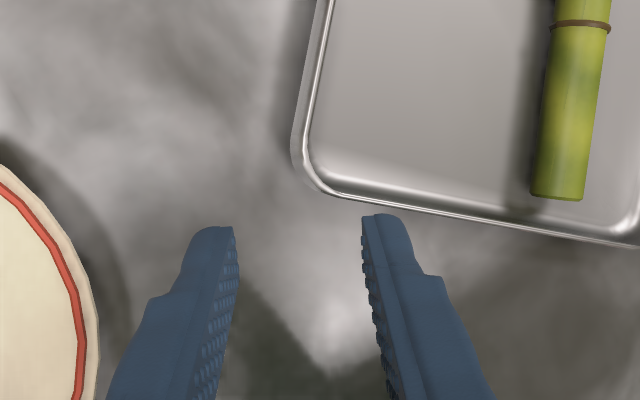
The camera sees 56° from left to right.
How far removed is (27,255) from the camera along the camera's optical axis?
203mm

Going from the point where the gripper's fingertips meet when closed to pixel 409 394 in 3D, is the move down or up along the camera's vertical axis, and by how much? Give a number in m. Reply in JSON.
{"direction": "down", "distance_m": 0.017}

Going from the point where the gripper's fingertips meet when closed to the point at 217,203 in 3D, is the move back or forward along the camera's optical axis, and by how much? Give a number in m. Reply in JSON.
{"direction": "forward", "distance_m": 0.070}

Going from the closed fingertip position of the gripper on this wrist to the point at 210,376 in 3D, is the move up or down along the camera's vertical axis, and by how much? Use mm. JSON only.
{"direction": "down", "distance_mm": 22}

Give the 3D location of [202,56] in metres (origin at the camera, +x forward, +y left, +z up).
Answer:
(0.228, 0.045, 0.055)

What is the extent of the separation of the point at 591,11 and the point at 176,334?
0.231m

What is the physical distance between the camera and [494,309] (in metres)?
0.292

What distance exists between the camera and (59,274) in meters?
0.205

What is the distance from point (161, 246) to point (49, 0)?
97 mm

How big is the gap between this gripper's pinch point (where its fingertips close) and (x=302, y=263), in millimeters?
87

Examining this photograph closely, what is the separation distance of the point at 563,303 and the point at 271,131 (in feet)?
0.587

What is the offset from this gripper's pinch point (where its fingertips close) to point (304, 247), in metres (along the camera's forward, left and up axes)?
(0.085, 0.001, -0.007)

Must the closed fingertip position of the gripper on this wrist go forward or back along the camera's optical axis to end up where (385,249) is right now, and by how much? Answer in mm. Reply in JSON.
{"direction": "back", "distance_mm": 25}

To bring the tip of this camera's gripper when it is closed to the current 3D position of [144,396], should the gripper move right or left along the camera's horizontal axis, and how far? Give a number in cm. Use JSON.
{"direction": "left", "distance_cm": 2.3}

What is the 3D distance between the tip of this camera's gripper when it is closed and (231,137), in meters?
0.084

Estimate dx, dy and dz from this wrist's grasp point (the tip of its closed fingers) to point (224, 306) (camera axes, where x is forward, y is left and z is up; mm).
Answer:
(-30, 16, -11)

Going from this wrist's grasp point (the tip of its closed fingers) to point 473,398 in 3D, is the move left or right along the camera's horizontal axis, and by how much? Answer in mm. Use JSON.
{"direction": "right", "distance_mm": 29}

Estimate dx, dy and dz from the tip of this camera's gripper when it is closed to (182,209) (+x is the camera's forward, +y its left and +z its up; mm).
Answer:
(65, 48, 10)

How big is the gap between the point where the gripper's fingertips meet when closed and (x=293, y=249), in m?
0.084

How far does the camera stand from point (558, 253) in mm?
302
